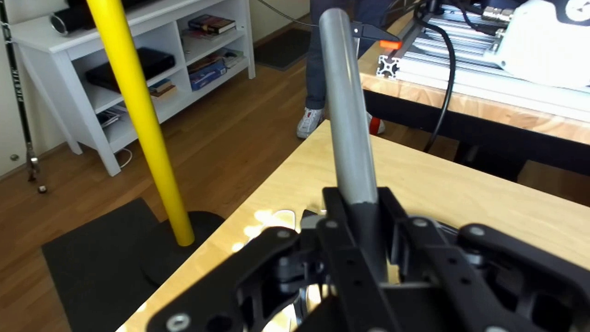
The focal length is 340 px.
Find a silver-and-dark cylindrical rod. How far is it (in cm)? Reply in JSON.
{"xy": [351, 142], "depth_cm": 15.6}
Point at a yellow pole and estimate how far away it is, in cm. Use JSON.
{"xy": [109, 19], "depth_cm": 69.6}
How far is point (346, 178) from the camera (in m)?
0.153
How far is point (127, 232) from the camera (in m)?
1.381
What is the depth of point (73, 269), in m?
1.261
